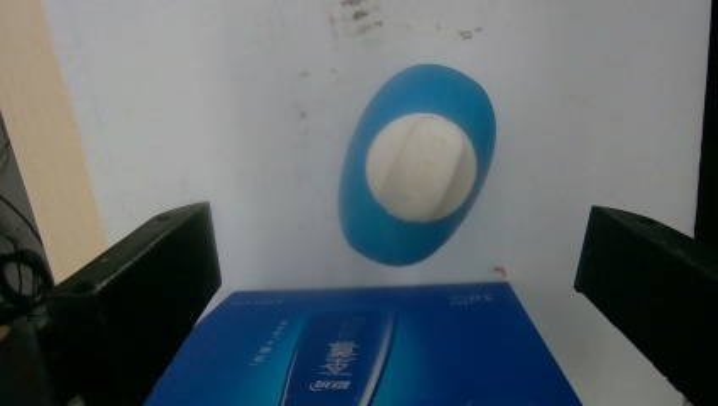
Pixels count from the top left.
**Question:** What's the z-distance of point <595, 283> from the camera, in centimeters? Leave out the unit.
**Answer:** 8.8

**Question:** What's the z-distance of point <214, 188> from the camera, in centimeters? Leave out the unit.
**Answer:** 32.1

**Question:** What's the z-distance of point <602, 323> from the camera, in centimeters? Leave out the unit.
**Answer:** 30.2

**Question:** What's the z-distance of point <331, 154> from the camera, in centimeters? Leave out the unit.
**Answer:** 30.1

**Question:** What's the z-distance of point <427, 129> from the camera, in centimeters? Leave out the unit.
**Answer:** 9.9

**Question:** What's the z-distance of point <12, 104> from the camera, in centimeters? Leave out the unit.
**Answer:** 35.0

